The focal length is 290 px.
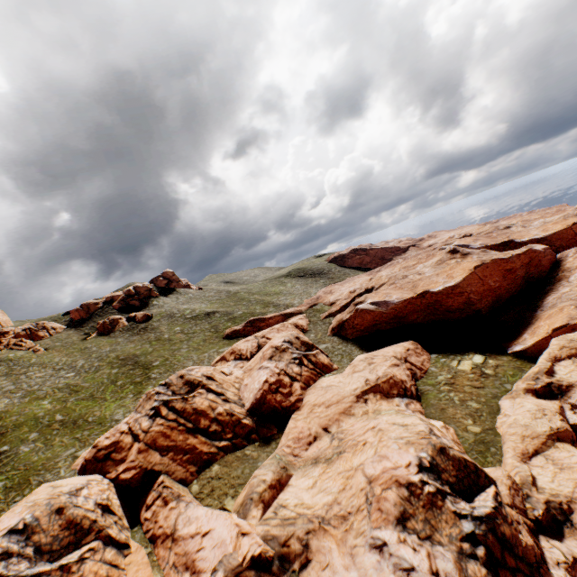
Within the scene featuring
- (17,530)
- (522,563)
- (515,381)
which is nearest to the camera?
(522,563)

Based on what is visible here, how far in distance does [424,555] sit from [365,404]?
54.4 feet

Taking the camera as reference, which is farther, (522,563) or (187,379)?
(187,379)

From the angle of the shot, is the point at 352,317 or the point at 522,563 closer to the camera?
the point at 522,563

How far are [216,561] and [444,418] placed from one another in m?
24.1

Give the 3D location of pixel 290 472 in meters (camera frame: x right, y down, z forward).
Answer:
(0.21, 16.78, 26.25)

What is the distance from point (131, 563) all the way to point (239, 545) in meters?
9.13

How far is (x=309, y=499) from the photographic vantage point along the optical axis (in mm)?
22359

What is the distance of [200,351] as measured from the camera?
54.8 metres

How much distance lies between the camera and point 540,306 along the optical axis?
42.6 m

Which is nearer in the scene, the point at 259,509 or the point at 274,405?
the point at 259,509

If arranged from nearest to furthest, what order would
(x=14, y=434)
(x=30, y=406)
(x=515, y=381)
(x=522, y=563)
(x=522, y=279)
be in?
(x=522, y=563) < (x=515, y=381) < (x=14, y=434) < (x=30, y=406) < (x=522, y=279)

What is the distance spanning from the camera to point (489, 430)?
27.9m

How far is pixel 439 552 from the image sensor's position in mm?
15430

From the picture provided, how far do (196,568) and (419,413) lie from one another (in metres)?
23.6

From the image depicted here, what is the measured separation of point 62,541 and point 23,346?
181 ft

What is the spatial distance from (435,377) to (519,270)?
92.0 feet

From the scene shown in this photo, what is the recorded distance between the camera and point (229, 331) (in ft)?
201

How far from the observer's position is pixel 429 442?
20.5 metres

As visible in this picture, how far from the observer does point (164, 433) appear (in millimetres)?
29891

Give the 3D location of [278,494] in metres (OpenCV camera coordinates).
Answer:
(-0.87, 17.23, 24.12)

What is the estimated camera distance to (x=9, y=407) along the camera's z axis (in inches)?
1620

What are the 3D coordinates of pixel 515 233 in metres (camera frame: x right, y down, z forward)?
(55.26, -13.29, 70.31)
